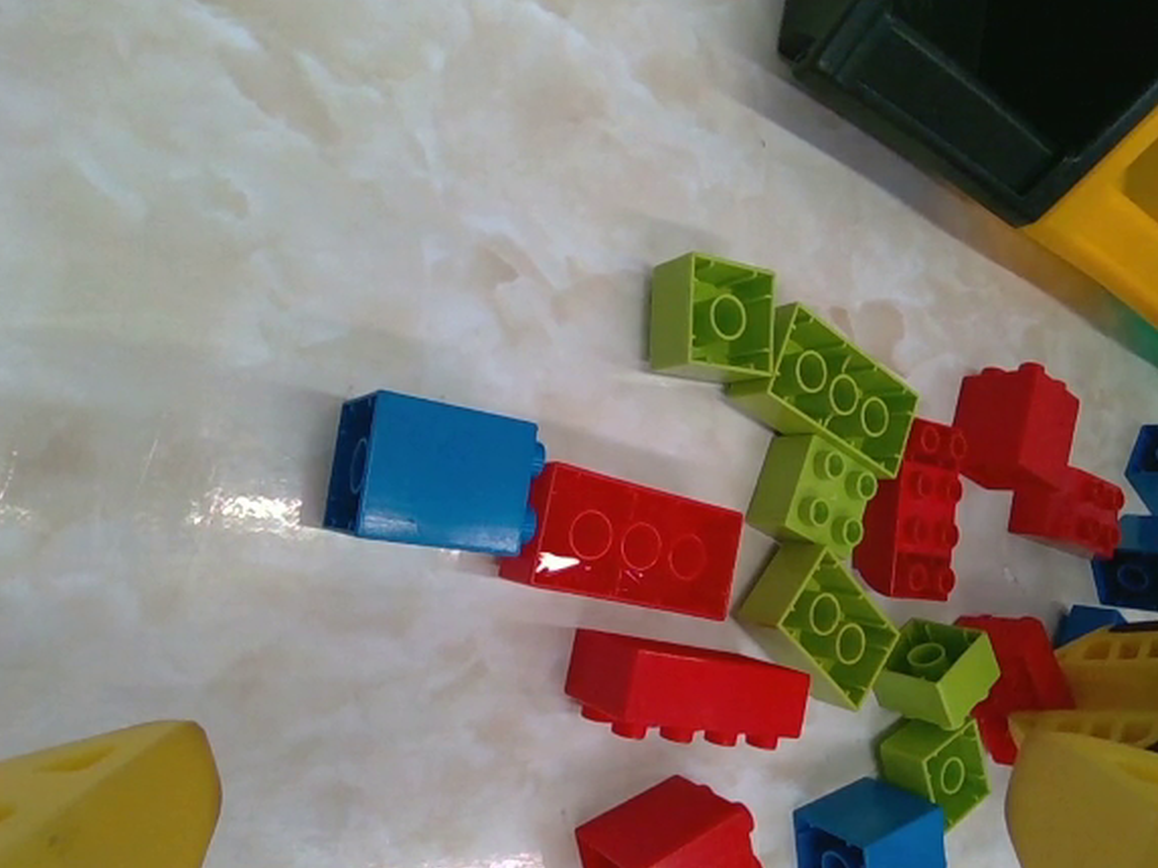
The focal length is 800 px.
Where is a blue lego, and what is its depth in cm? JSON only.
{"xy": [428, 472], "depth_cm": 17.2}
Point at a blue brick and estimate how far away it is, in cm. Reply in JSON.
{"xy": [1134, 581], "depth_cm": 36.3}
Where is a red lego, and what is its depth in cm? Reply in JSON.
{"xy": [612, 541], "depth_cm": 20.8}
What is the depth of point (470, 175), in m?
0.21
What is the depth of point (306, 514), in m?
0.19
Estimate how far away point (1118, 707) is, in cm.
29.0
